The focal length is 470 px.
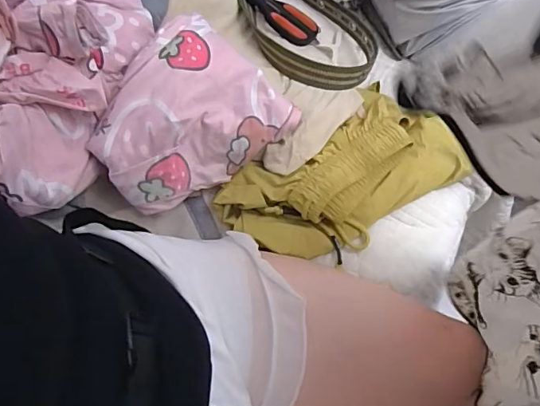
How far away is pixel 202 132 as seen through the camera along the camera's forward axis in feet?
1.88

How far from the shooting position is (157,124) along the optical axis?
21.81 inches

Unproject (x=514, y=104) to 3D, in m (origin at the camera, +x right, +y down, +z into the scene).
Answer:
(0.160, -0.064, 0.302)

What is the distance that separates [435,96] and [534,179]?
0.11 m

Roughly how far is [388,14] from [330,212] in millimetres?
350

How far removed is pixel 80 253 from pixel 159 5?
38.6 centimetres

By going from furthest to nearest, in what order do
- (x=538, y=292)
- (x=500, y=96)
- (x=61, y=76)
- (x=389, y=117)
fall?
(x=389, y=117), (x=61, y=76), (x=538, y=292), (x=500, y=96)

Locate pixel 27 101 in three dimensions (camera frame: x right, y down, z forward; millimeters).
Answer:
(-265, -111, 532)

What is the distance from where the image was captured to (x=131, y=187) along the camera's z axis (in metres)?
0.57

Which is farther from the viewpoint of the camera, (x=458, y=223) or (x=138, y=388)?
(x=458, y=223)

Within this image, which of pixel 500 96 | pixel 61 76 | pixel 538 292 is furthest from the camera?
pixel 61 76

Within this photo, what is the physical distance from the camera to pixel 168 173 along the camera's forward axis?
1.861ft

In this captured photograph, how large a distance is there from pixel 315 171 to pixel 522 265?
0.847ft

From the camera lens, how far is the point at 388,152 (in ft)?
1.93

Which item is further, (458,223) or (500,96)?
(458,223)

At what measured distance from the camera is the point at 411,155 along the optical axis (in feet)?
1.95

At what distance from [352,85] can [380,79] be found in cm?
7.8

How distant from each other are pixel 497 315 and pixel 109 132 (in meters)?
0.47

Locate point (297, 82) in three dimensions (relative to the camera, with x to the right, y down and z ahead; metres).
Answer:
(0.037, -0.163, 0.637)

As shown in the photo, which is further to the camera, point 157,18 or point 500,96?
point 157,18

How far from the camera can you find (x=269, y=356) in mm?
489

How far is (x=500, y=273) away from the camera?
437 mm

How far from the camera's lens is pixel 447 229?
0.62 meters
